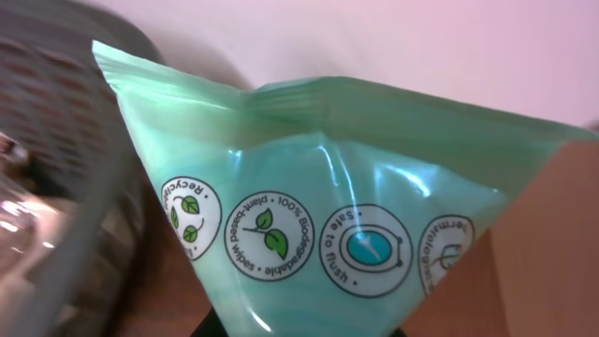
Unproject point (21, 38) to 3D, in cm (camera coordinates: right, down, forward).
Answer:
(-19.5, -9.1, 21.3)

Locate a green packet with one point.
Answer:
(328, 206)

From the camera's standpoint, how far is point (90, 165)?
1.085 feet

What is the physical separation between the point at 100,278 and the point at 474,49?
1.590 feet

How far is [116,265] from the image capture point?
12.05 inches

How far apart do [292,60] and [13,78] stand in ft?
0.98

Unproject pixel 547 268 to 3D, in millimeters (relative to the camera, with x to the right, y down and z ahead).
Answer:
(370, 149, 443)

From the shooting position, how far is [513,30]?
349 millimetres

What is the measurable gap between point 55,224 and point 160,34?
0.28m

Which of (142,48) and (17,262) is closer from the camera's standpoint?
(142,48)

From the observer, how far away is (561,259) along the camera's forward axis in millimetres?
428

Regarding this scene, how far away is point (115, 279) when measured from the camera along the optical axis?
306mm

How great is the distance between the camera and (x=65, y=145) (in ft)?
1.00

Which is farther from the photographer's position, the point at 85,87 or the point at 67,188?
the point at 67,188

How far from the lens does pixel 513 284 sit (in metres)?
0.49

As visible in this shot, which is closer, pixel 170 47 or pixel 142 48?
pixel 142 48

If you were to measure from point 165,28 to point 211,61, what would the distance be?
72 millimetres

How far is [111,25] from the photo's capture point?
0.21 m
